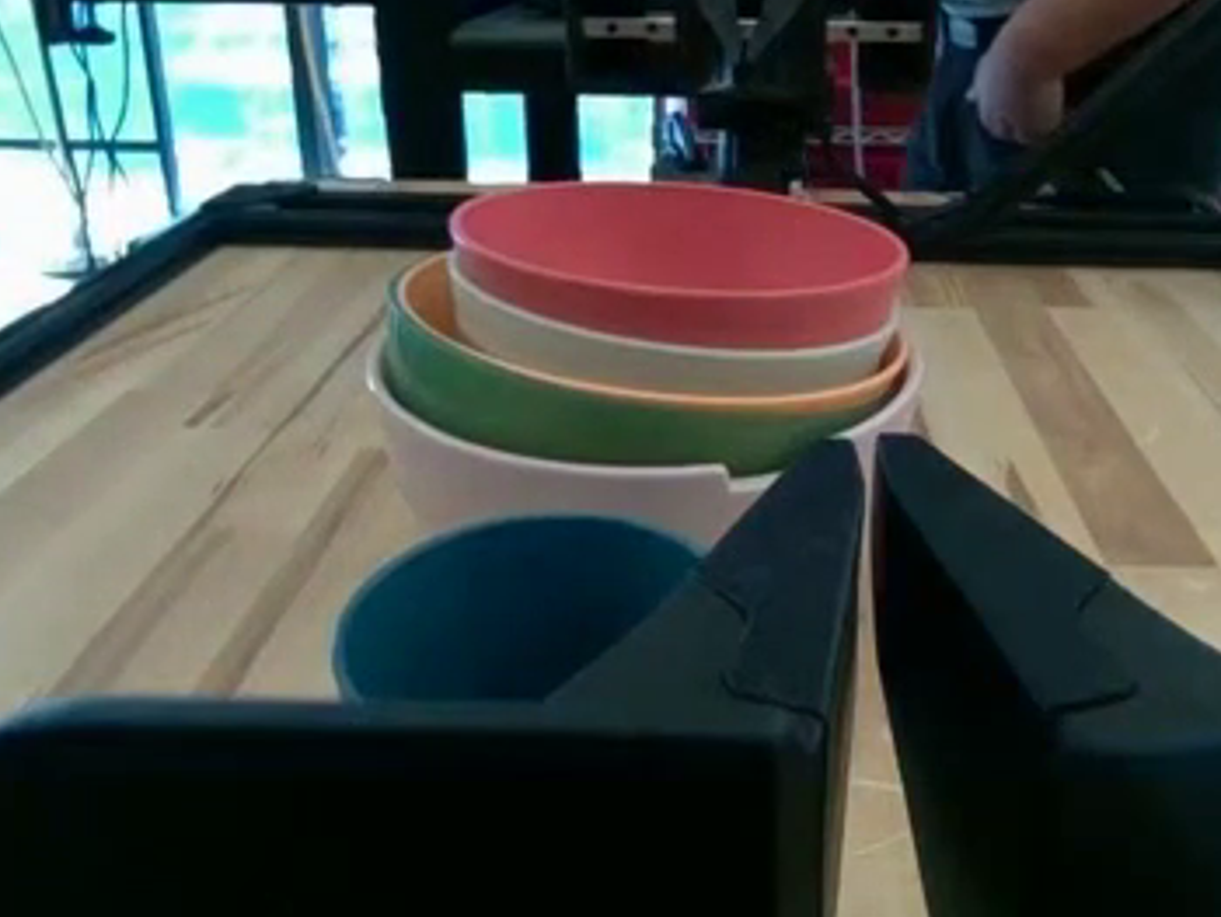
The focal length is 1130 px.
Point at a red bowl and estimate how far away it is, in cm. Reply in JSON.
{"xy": [688, 263], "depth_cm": 43.0}
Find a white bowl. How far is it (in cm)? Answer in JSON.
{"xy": [525, 339], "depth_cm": 31.3}
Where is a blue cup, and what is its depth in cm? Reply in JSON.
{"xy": [504, 604], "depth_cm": 25.1}
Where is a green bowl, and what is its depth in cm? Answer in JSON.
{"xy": [511, 409], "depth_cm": 30.7}
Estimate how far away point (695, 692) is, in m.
0.060
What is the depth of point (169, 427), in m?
0.512
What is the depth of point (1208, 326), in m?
0.673
